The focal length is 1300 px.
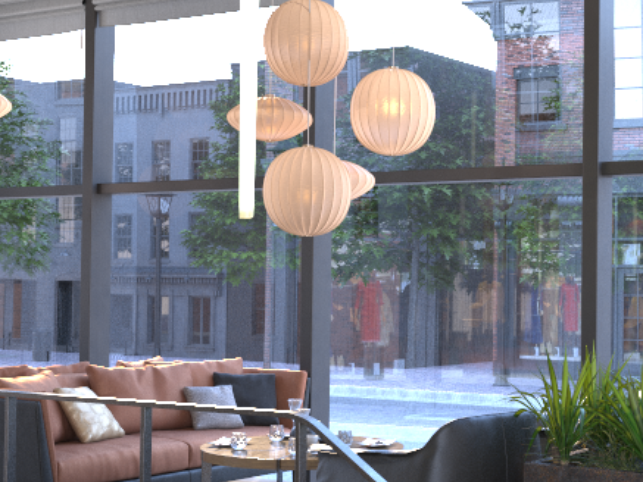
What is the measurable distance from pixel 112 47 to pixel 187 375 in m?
2.97

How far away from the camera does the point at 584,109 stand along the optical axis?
7.46m

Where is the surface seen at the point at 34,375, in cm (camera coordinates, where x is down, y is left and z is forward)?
(77, 161, 768)

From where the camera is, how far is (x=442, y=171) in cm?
811

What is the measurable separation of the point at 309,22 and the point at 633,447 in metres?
2.97

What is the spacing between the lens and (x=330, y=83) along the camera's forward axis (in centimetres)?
881

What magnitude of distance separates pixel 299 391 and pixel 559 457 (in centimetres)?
319

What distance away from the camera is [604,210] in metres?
7.46

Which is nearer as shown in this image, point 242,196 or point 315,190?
point 242,196

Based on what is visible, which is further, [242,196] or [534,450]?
[534,450]

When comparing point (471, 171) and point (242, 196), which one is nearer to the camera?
point (242, 196)

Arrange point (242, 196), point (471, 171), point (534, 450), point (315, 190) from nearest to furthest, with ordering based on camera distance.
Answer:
point (242, 196), point (534, 450), point (315, 190), point (471, 171)

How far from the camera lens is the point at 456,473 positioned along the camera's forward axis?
5.51 m

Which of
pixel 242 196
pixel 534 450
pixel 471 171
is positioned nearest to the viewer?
pixel 242 196

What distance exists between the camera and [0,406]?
7022mm

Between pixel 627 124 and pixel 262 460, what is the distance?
2.88m

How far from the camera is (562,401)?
565cm

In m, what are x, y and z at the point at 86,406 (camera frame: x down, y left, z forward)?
(0.94, 1.31, 7.60)

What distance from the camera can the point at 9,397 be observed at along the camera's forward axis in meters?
5.54

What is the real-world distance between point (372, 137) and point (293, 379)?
7.11 feet

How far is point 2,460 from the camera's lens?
7.05 meters

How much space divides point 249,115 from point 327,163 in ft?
11.6

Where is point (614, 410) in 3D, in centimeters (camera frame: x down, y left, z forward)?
(75, -129, 567)
